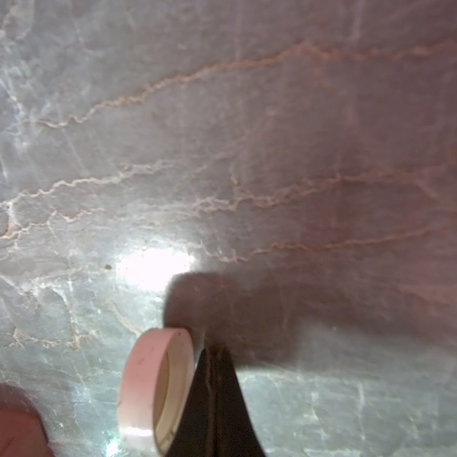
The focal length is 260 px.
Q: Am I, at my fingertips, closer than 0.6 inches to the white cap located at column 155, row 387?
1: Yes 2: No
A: 2
